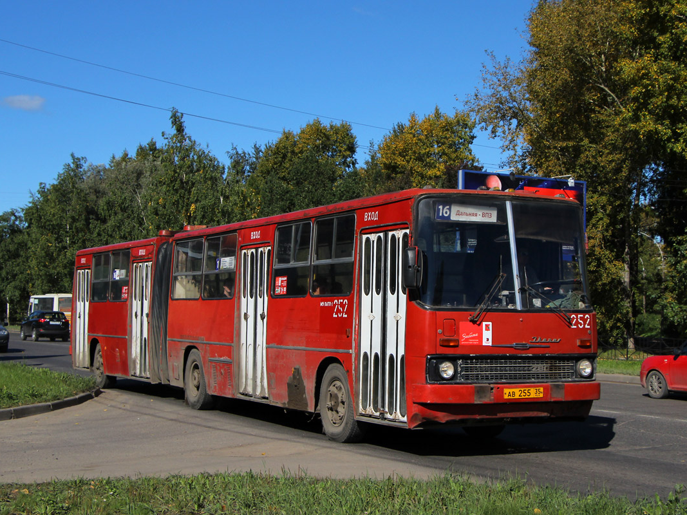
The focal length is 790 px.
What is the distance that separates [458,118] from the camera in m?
61.4

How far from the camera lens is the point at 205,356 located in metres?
15.0

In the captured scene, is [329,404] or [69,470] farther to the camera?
[329,404]

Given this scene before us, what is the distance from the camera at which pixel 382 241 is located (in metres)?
10.3

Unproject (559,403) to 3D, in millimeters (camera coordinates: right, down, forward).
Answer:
(2645, 1796, 9677)

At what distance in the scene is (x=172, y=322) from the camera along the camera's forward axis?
16.5 meters

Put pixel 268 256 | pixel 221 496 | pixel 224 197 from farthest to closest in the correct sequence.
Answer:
pixel 224 197 > pixel 268 256 > pixel 221 496

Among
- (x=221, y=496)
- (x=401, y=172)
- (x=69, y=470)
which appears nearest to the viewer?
(x=221, y=496)

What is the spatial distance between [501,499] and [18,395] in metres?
11.4

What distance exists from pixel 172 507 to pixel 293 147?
2804 inches

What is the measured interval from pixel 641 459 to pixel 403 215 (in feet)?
13.5

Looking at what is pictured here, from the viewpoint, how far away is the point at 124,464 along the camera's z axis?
368 inches

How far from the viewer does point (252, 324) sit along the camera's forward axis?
44.2 ft

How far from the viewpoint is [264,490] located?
696cm

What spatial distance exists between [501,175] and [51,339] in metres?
40.5

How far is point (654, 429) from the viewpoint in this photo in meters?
12.2

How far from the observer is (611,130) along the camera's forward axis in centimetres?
3236

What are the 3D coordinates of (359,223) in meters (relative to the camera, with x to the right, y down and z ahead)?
(0.22, -0.47, 10.84)

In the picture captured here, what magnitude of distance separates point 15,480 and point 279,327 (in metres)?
5.10

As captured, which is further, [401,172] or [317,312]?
[401,172]

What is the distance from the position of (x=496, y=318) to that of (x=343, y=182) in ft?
195

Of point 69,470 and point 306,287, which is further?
point 306,287

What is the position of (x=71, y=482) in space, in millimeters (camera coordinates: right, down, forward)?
(-2604, 2151, 7593)
